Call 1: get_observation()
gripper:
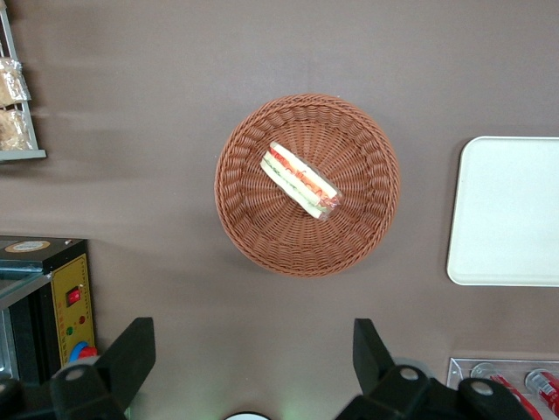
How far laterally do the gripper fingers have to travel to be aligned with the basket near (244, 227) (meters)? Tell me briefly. My estimate is 0.048 meters left.
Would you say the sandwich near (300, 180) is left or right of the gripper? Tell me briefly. I'm going with right.
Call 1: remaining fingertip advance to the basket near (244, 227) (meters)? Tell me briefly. Around 0.414 meters forward.
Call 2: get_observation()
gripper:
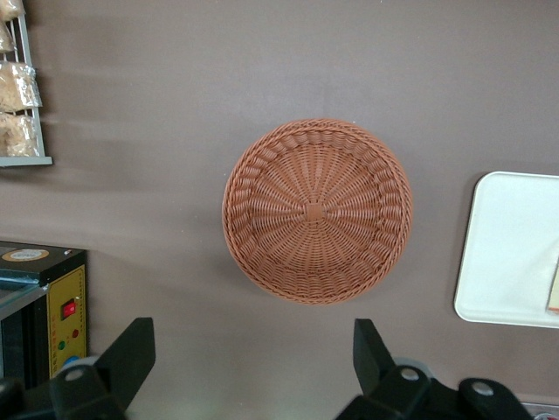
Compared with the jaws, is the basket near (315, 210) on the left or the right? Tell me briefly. right
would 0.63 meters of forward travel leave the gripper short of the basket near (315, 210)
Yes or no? No.
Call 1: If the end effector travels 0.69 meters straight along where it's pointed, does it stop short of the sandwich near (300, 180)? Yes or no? No.
